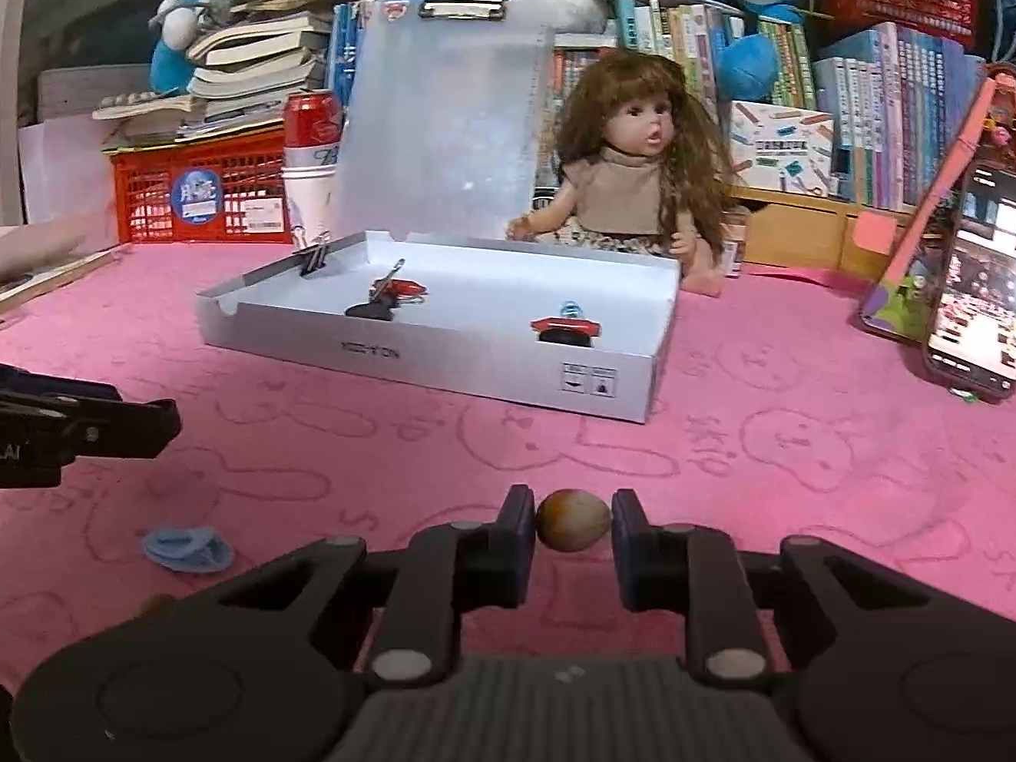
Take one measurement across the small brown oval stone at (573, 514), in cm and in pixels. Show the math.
Real span ≈ 1.5 cm
Edges: (573, 488), (573, 552)
Apparent span = 552 − 488 = 64 px
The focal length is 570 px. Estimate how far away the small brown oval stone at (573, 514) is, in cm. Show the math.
Depth = focal length × real span / apparent span = 570 × 1.5 / 64 = 13.4 cm
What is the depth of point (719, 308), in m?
0.470
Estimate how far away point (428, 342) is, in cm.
28.9
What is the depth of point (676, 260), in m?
0.465
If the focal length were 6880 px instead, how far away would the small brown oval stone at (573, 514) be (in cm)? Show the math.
Depth = focal length × real span / apparent span = 6880 × 1.5 / 64 = 161.2 cm
